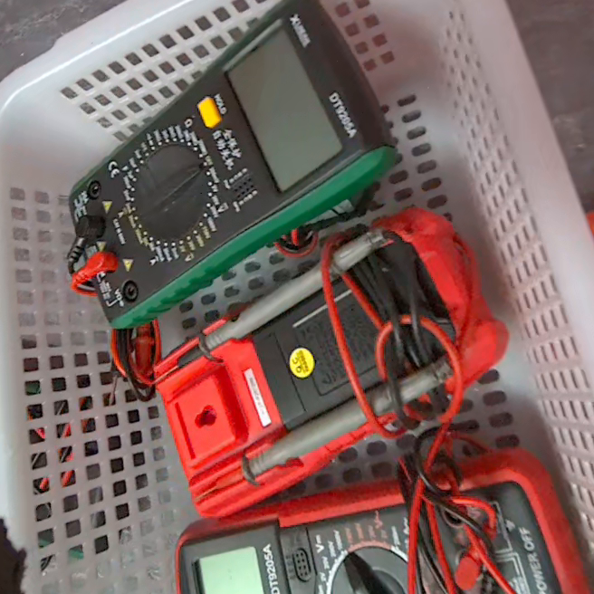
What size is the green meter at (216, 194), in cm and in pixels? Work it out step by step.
Actual size ~ 16.9 cm
Edge pixels: (99, 299), (360, 67)
Size in the image = sqrt((360 - 99)**2 + (299 - 67)**2) = 349 px
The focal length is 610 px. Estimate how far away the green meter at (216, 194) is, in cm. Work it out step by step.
Depth = focal length * actual size / size in the image = 610 * 16.9 / 349 = 29.5 cm
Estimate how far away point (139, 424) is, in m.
0.333
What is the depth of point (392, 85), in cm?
34.1
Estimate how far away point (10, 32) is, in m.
0.474
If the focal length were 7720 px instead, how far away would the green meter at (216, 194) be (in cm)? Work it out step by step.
Depth = focal length * actual size / size in the image = 7720 * 16.9 / 349 = 373.8 cm
